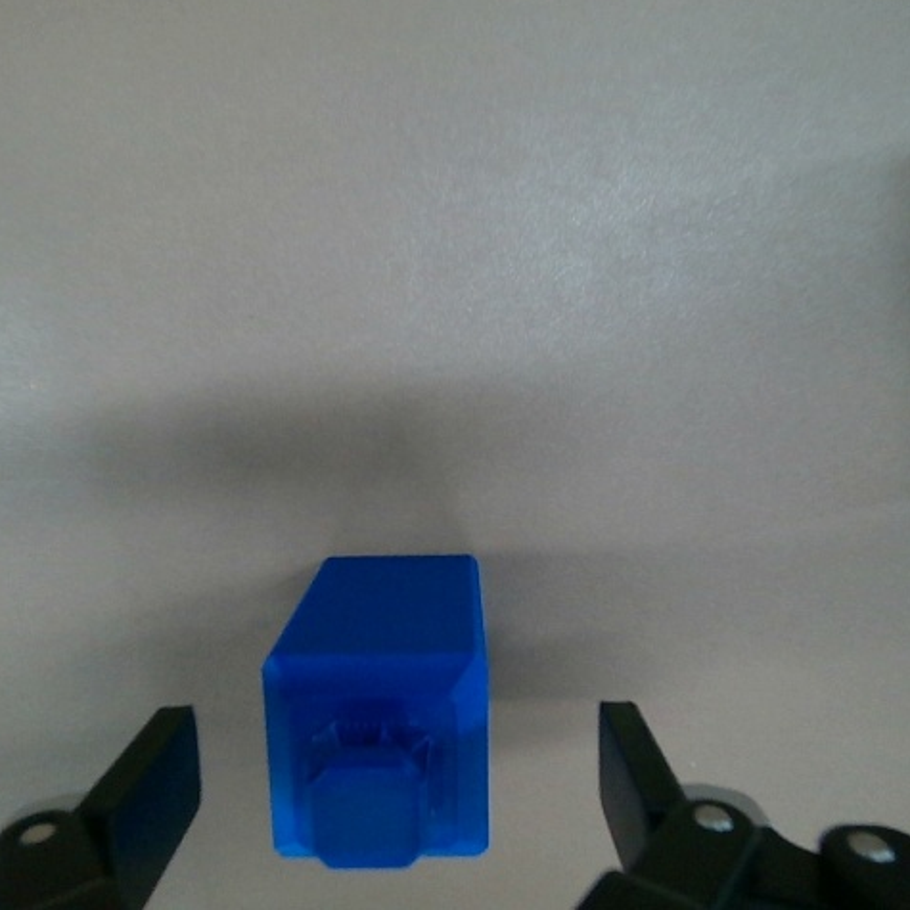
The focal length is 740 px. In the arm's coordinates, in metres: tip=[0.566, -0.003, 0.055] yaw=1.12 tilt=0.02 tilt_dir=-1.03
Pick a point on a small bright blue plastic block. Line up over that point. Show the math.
Small bright blue plastic block: pixel (376, 669)
Where the gripper would land: (404, 704)
Error right in the picture ≈ -0.004 m
Error up in the picture ≈ 0.011 m
Picture right, in the arm's axes = (cos(yaw), sin(yaw)) = (cos(1.12), sin(1.12)) = (0.436, 0.900)
Picture up, in the arm's axes = (-sin(yaw), cos(yaw)) = (-0.900, 0.436)
Move = error right × picture right + error up × picture up = -0.004 × (0.436, 0.900) + 0.011 × (-0.900, 0.436) = (-0.012, 0.001) m
Goal = tip + move = (0.566, -0.003) + (-0.012, 0.001) = (0.554, -0.002) m
Length of the move = √((-0.012)² + 0.001²) = 0.012 m
Lined up before the move (within 0.02 m)? 0.012 < 0.02, so yes
